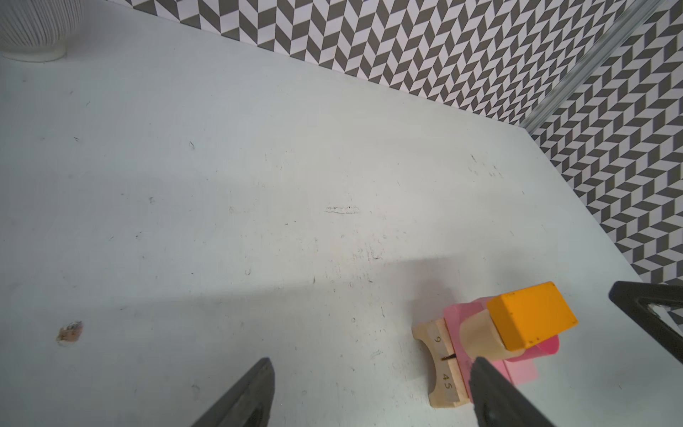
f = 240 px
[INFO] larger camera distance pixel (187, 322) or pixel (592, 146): pixel (592, 146)
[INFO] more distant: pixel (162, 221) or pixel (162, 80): pixel (162, 80)
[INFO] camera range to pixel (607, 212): 22.8in
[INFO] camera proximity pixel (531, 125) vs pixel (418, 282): pixel (418, 282)
